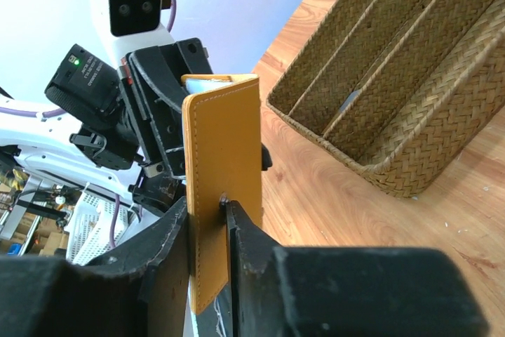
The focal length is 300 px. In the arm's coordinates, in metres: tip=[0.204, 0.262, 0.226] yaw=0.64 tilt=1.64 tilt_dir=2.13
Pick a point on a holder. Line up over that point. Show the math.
Holder: pixel (222, 161)
Going straight down, the gripper lands at: (414, 308)
Gap right in the picture ≈ 0.022 m, ignoring height (the point only appears left of the landing spot because of the viewpoint)
Gap up in the picture ≈ 0.005 m
Picture right, in the arm's axes = (cos(yaw), sin(yaw)) = (cos(0.64), sin(0.64)) = (0.802, 0.597)
Picture up, in the arm's axes = (-sin(yaw), cos(yaw)) = (-0.597, 0.802)
Move = gap right · picture right + gap up · picture up = 0.022 · (0.802, 0.597) + 0.005 · (-0.597, 0.802) = (0.015, 0.017) m
Target = tip + move = (0.204, 0.262) + (0.015, 0.017) = (0.219, 0.279) m
Distance to move = √(0.015² + 0.017²) = 0.023 m
Lined up to begin with (within 0.02 m)? 0.023 ≥ 0.02, so no
